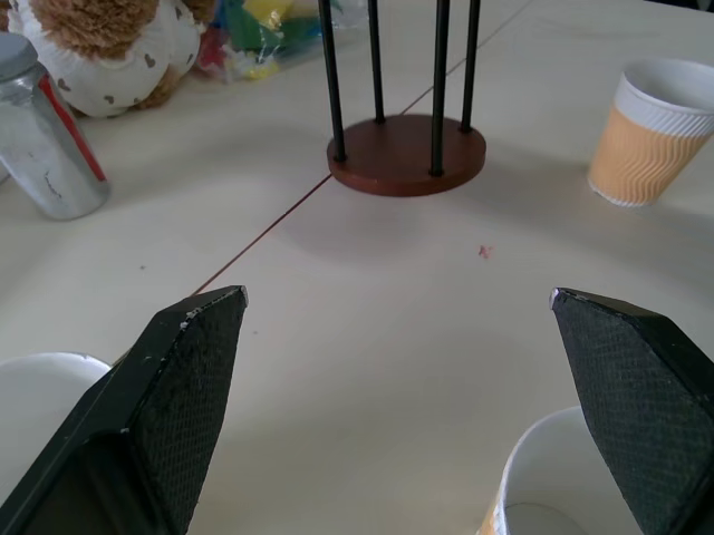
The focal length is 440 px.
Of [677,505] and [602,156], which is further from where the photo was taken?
[602,156]

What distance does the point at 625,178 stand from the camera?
29.7 cm

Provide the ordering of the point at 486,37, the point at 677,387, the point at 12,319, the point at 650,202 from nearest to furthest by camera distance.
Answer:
the point at 677,387 → the point at 12,319 → the point at 650,202 → the point at 486,37

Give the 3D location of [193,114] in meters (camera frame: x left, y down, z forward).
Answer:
(0.146, -0.140, 0.390)

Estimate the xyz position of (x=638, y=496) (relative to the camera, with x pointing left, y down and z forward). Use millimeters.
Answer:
(-46, 37, 71)

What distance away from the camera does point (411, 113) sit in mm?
388

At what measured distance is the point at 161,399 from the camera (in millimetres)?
62

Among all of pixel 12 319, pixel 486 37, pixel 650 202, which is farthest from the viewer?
pixel 486 37

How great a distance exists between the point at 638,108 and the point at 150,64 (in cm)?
34.8

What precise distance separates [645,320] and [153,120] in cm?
40.8

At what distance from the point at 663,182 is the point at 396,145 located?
18.8 cm

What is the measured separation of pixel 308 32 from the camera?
441 millimetres

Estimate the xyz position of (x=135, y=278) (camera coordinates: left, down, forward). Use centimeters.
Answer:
(13.9, 0.5, 27.3)

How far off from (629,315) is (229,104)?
0.397m

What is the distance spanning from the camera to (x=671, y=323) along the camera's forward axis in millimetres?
73

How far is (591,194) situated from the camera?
0.321m

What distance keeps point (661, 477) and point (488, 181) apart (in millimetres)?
286

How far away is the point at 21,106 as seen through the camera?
0.810 feet

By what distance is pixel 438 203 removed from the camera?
31.4cm

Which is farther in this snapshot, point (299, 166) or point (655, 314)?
point (299, 166)

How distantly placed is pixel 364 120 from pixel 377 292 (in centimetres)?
17.5

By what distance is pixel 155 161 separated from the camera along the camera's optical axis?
1.139 feet

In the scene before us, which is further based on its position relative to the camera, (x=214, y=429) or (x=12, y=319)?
(x=12, y=319)
